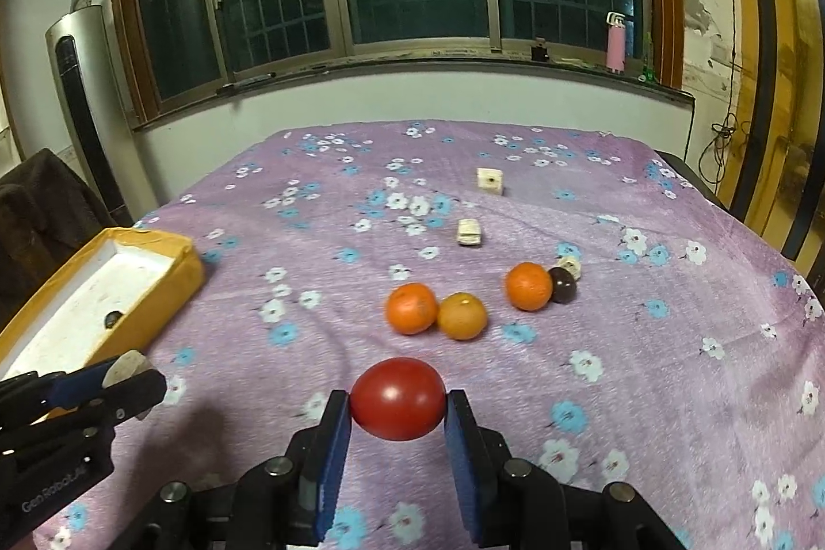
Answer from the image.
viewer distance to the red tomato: 102 mm
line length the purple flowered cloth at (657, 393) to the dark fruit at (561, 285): 100 mm
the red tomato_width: 30 mm
